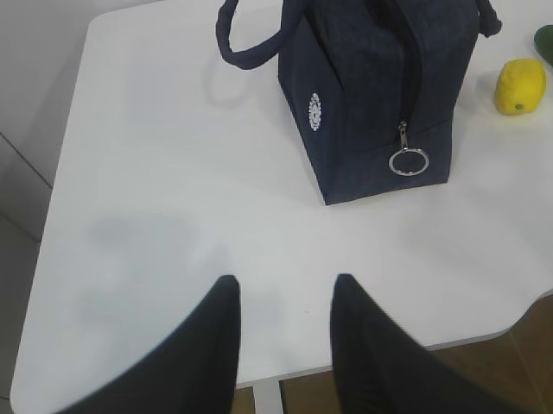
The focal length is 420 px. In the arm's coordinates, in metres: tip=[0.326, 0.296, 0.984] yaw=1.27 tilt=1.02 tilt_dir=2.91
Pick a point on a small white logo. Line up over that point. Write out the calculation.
Small white logo: pixel (314, 112)
Going straight down, the gripper lands: below the image
Gap right in the image: about 0.014 m
Gap up in the image: about 0.267 m
Image right, in the arm's axes = (cos(yaw), sin(yaw)) = (cos(1.27), sin(1.27)) = (0.296, 0.955)
Image up, in the arm's axes = (-sin(yaw), cos(yaw)) = (-0.955, 0.296)
Move = gap right * image right + gap up * image up = 0.014 * (0.296, 0.955) + 0.267 * (-0.955, 0.296) = (-0.251, 0.092) m
Goal = tip + move = (0.326, 0.296) + (-0.251, 0.092) = (0.075, 0.388) m
Length of the move = sqrt((-0.251)^2 + 0.092^2) = 0.267 m
Already lined up (within 0.02 m)? 0.267 >= 0.02, so no
